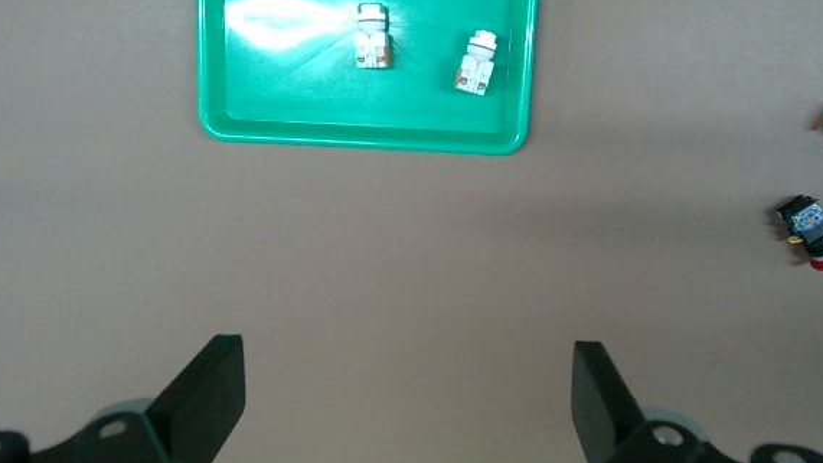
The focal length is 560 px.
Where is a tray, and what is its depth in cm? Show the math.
Pixel: (267, 121)
Edge pixels: (197, 9), (535, 27)
Apparent size = √((535 − 197)² + (27 − 9)²) = 338 px
Actual size ≈ 33.9 cm
Distance from the camera = focal length × actual size / apparent size = 560 × 33.9 / 338 = 56.2 cm
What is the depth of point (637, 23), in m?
0.580
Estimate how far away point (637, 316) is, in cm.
63.7
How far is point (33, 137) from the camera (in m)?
0.593
